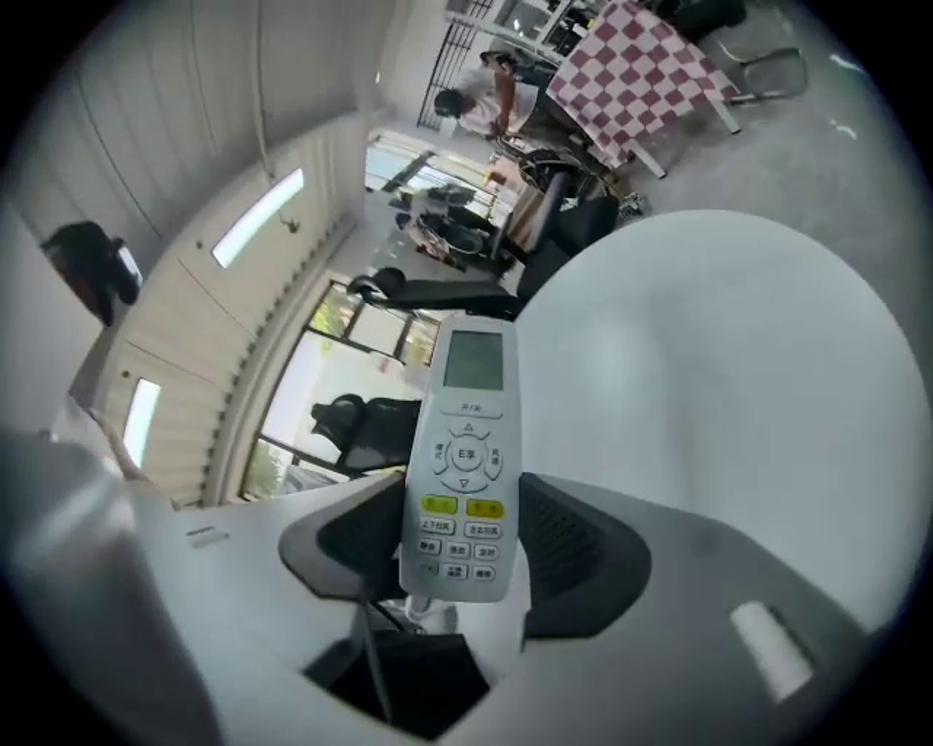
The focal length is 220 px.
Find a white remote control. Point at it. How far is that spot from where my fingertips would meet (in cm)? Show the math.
Where the fingertips would meet: at (451, 472), depth ≈ 10.7 cm
White remote control: at (464, 469), depth ≈ 9.1 cm
Ahead = object depth - fingertip depth = 9.1 - 10.7 = -1.6 cm
Right of the fingertips ≈ 0.7 cm
Down from the fingertips ≈ -0.9 cm
Straight-line distance = sqrt(ahead^2 + right^2 + down^2) = sqrt((-1.6)^2 + 0.7^2 + (-0.9)^2) = 2.0 cm
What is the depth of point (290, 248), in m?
2.23
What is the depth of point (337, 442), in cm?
78.6
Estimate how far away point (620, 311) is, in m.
0.16
